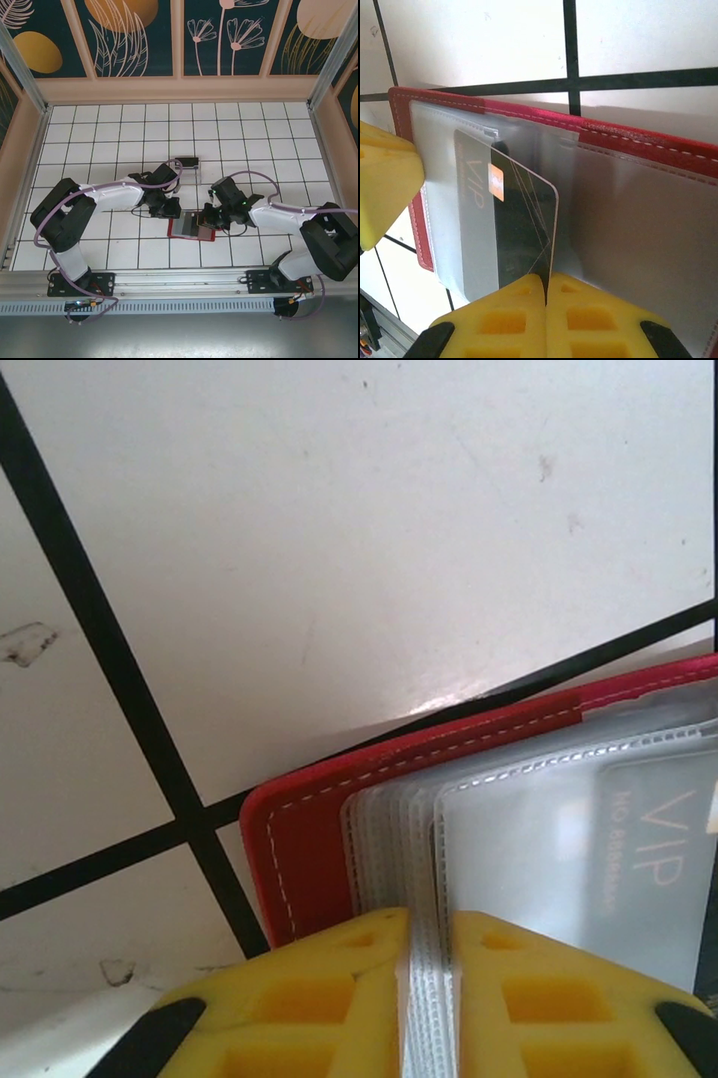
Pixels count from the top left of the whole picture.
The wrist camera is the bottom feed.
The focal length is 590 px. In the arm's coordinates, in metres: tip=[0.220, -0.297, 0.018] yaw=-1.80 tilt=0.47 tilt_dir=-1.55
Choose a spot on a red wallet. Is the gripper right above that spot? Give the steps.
Red wallet: at (297, 840)
Going straight down, the gripper lands at: (428, 937)
Offset right in the image ≈ -0.018 m
Offset up in the image ≈ 0.020 m
Image right, in the arm's axes = (cos(yaw), sin(yaw)) = (cos(-1.80), sin(-1.80)) = (-0.227, -0.974)
Image up, in the arm's axes = (-sin(yaw), cos(yaw)) = (0.974, -0.227)
Move = offset right * image right + offset up * image up = -0.018 * (-0.227, -0.974) + 0.020 * (0.974, -0.227) = (0.024, 0.013) m
Target = tip + move = (0.220, -0.297) + (0.024, 0.013) = (0.244, -0.284) m
Length of the move = sqrt(0.024^2 + 0.013^2) = 0.027 m
Lined up (within 0.02 m)? 0.027 >= 0.02, so no
